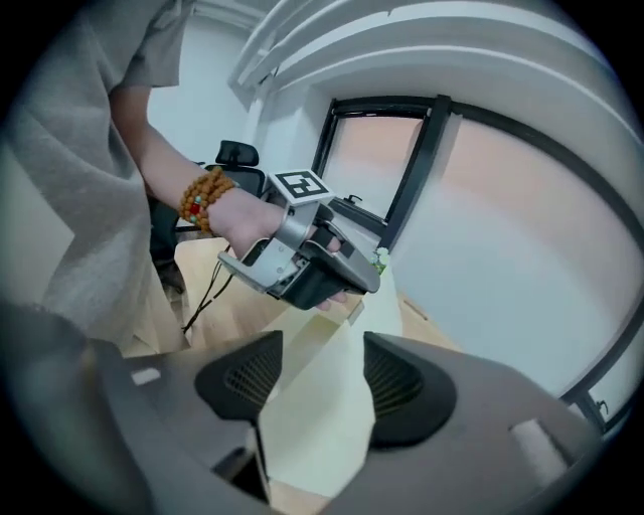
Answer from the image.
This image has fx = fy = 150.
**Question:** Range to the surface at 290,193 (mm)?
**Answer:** roughly 150 millimetres

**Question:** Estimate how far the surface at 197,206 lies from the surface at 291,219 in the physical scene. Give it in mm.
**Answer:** roughly 110 millimetres

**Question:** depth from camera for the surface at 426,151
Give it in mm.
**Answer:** roughly 622 millimetres

